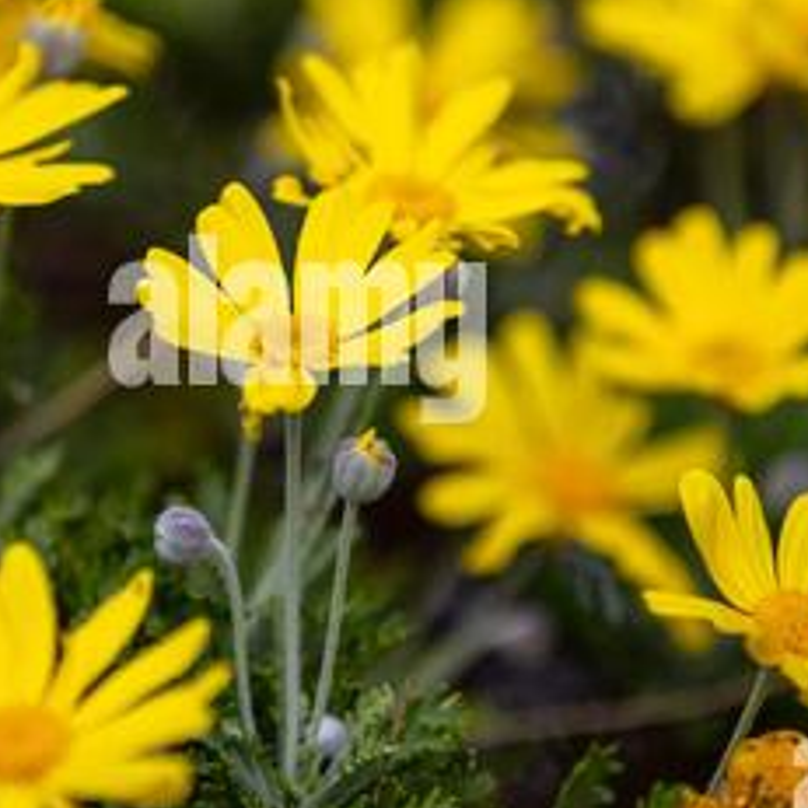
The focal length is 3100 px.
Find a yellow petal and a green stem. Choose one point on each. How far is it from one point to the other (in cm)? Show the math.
Yellow petal: at (99, 641), depth ≈ 36.3 cm
Green stem: at (292, 599), depth ≈ 38.5 cm
Offset in the image plane ≈ 2.3 cm
Depth offset = 38.5 - 36.3 = 2.2 cm
Distance = √(offset in the image plane² + depth offset²) = √(2.3² + 2.2²) = 3.2 cm
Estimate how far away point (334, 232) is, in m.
0.393
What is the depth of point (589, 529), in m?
0.505
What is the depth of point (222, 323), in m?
0.381
